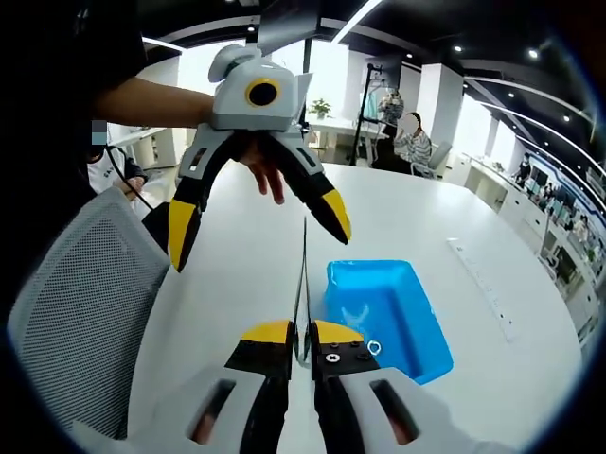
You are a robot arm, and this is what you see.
* **depth of point column 153, row 337 (centimetres):** 17.0
* **point column 305, row 96 depth from viewpoint (centimetres):** 67.1
* **depth of point column 432, row 375 (centimetres):** 12.5
